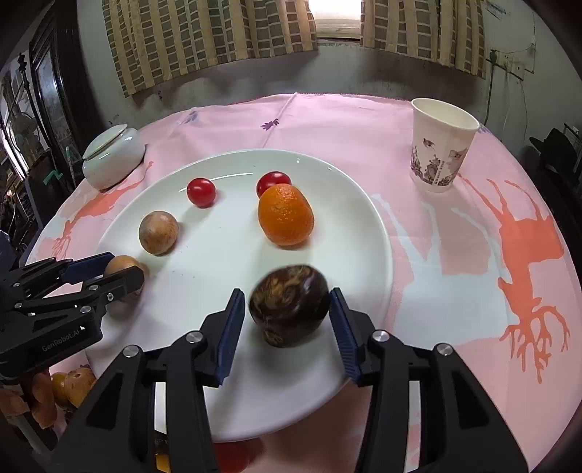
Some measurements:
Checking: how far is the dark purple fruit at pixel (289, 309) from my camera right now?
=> 0.100 m
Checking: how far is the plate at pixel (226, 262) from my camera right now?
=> 0.173 m
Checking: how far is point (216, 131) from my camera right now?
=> 0.331 m
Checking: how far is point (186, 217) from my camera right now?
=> 0.213 m
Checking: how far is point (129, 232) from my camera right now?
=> 0.194 m
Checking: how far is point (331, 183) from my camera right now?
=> 0.186 m
